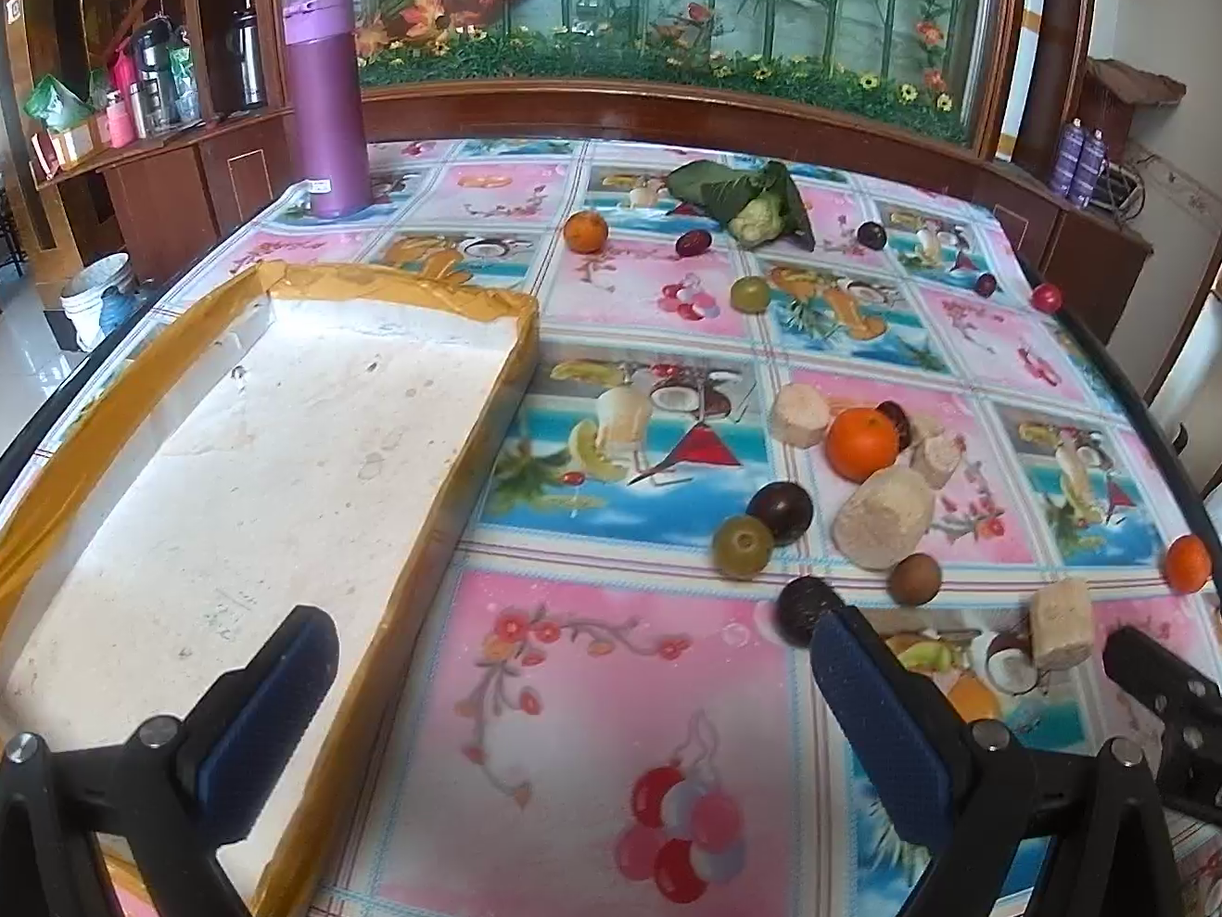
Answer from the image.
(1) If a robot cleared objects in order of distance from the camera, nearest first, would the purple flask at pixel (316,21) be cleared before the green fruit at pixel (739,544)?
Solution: no
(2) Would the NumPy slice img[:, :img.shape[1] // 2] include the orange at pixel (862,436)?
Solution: no
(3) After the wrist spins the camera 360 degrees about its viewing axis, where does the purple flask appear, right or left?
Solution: left
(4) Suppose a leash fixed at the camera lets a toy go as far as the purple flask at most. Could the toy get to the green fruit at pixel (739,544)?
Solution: yes
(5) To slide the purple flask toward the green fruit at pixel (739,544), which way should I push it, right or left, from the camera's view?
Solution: right
